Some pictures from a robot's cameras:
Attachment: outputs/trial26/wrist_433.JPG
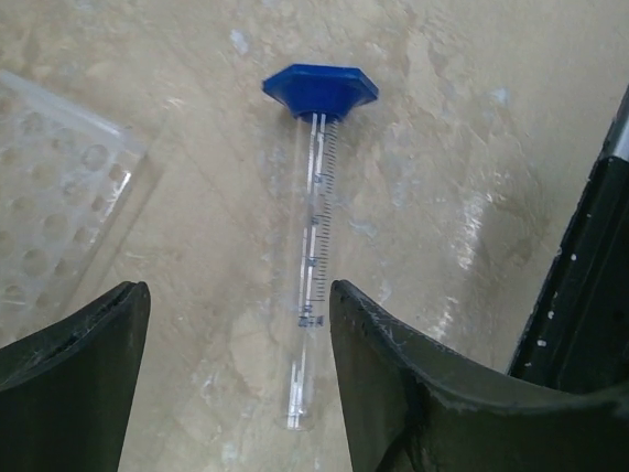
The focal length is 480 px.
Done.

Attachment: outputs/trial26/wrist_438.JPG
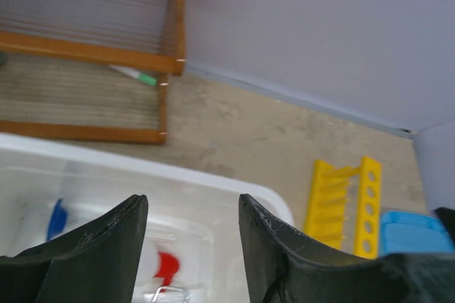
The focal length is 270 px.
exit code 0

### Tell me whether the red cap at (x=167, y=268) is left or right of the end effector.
left

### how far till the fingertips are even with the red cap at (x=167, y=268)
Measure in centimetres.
5.1 centimetres

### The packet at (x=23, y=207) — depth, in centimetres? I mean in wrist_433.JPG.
25.6 centimetres

